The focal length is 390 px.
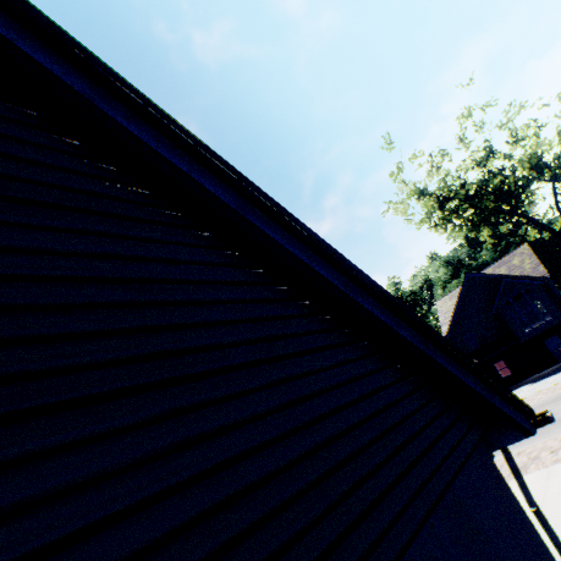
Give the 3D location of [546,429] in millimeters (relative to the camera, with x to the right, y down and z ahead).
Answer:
(11748, 6579, 15915)

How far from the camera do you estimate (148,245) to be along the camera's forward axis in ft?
8.33

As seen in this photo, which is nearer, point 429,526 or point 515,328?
point 429,526

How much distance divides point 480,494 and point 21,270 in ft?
12.9

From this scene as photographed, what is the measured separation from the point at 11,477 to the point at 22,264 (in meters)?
0.95

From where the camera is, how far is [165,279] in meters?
2.45

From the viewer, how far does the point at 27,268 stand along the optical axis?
1.92m

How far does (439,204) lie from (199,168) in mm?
29103

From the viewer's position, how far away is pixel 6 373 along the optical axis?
1.59 metres

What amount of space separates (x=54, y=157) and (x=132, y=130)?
49cm

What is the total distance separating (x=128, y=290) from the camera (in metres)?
2.22

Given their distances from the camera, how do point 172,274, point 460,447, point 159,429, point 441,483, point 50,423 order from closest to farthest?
point 50,423
point 159,429
point 172,274
point 441,483
point 460,447

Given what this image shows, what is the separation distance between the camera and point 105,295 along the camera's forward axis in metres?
2.10

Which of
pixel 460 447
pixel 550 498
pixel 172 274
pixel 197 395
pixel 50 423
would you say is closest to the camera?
pixel 50 423

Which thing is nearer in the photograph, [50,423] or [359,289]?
[50,423]

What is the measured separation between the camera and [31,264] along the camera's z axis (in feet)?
6.38

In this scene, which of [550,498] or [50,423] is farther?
[550,498]

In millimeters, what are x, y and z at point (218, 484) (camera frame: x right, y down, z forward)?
(-289, 973, 1840)

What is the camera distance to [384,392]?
333 centimetres

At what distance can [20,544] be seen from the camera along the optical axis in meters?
1.30

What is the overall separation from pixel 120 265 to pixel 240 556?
1.60 m

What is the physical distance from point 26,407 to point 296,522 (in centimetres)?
137

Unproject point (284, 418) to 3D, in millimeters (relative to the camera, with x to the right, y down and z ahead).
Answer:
(30, 856, 2374)
